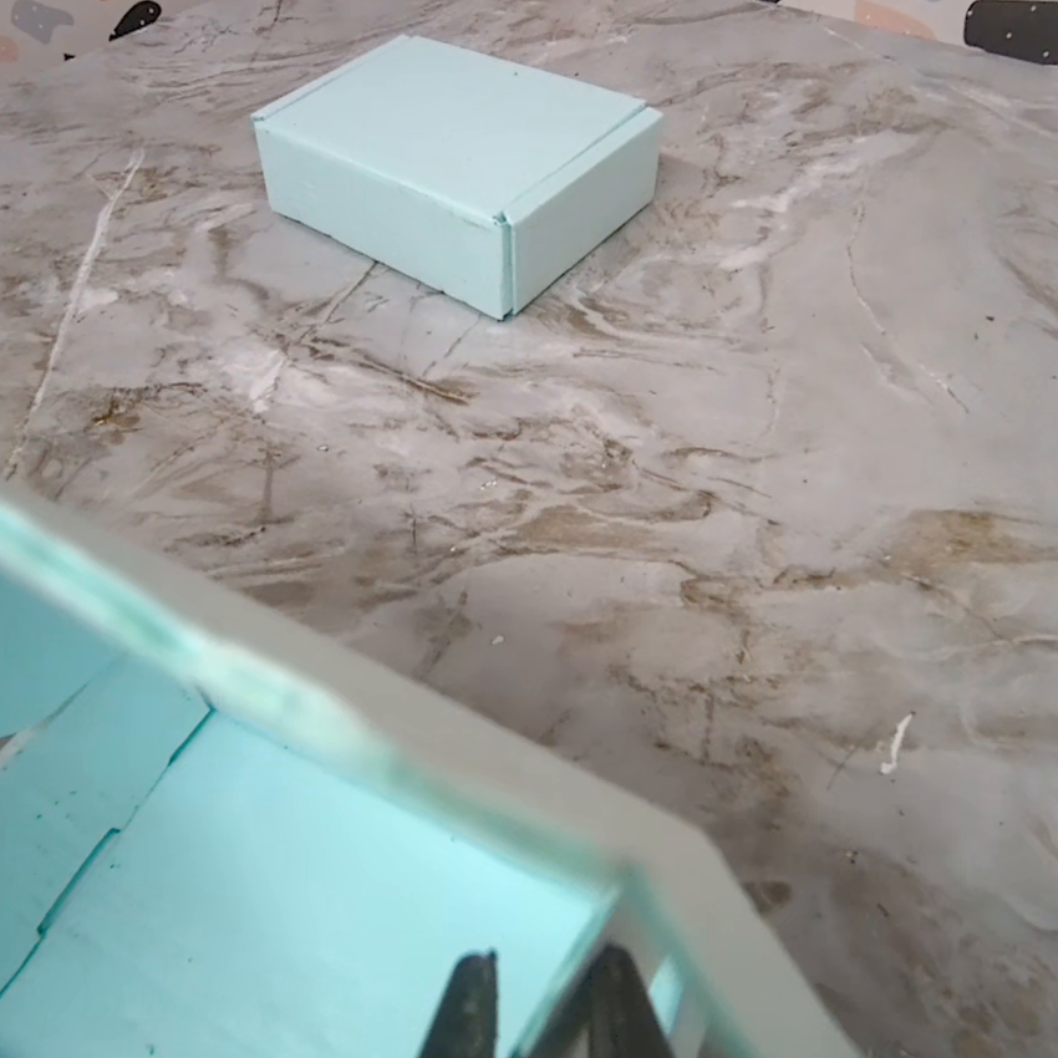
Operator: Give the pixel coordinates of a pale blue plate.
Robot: not in view
